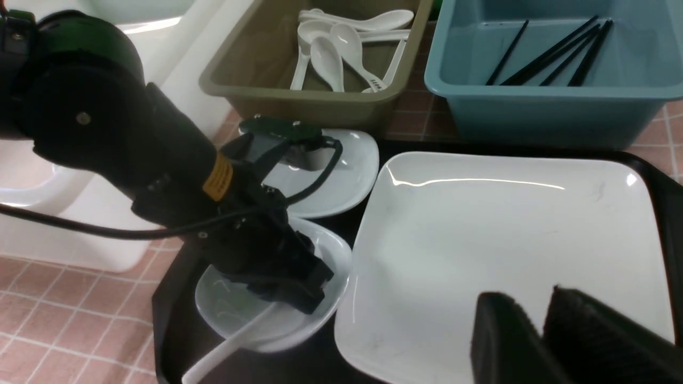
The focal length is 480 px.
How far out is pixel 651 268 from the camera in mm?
397

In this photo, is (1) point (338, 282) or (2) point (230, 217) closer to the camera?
(2) point (230, 217)

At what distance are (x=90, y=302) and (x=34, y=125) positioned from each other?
317 millimetres

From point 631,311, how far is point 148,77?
47.5 centimetres

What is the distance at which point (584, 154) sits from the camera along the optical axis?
48.7 cm

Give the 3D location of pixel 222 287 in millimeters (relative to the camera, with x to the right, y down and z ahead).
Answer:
(-114, 77, 432)

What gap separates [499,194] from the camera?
0.478 m

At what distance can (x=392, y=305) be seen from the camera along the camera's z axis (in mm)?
422

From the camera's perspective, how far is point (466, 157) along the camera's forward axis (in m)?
0.491

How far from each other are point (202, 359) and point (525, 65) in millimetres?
501

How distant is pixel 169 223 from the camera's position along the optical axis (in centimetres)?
29.8

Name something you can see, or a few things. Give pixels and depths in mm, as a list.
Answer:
- small dish [224,310]: 417 mm
- big plate [507,223]: 455 mm
- white spoon [229,346]: 385 mm
- tray [168,319]: 437 mm

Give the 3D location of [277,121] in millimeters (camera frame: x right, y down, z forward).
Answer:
(-59, -64, 388)

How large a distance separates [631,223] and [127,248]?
18.89 inches

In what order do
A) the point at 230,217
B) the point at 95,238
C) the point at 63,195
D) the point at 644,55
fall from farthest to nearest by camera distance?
1. the point at 644,55
2. the point at 95,238
3. the point at 63,195
4. the point at 230,217

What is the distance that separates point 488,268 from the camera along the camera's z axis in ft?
1.407

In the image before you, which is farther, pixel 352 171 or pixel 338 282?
pixel 352 171

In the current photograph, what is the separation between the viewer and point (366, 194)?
1.595ft
